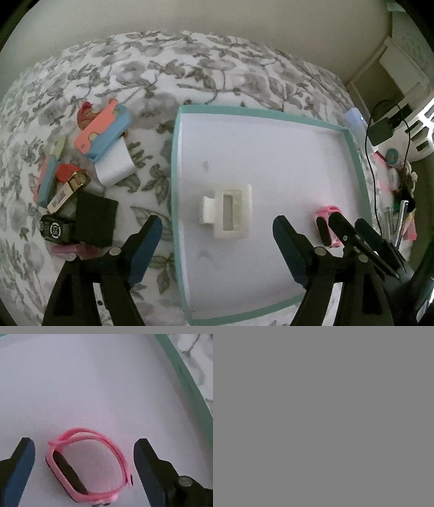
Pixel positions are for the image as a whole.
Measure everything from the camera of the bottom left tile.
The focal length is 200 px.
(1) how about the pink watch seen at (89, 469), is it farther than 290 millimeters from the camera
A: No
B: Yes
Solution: A
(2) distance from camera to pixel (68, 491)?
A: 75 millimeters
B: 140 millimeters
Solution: B
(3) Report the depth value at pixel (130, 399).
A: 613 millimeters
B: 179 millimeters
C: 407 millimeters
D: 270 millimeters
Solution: B
